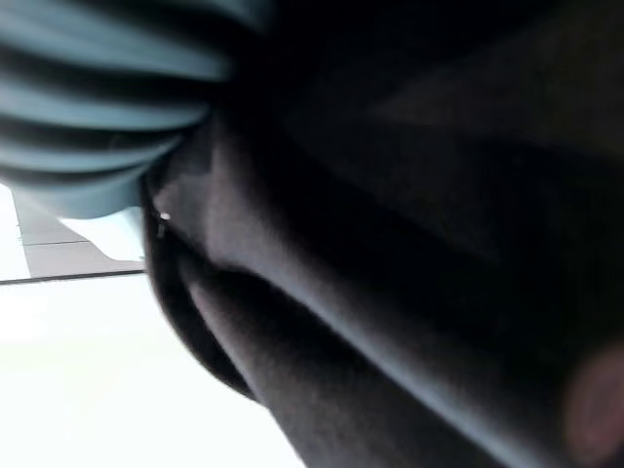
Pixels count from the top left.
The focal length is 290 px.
How far off is pixel (500, 238) from whoever took this picture? Tell me briefly. The depth is 57 mm.
How far is pixel (140, 211) from pixel (398, 32)? Tell me briefly. Somewhere around 81 mm.
I need the actual distance from pixel (500, 238) to pixel (500, 122), not the on-screen one. Tell me briefly. Roughly 23 mm in a straight line.
What distance is there between pixel (423, 129) and pixel (253, 216)? Tell me briefly. They're about 40 mm apart.
closer to camera: pixel (423, 129) or pixel (136, 248)? Tell me briefly. Looks like pixel (423, 129).
How far does pixel (140, 211) lie from the point of view of this shot? Tell me briefly. Around 88 mm.
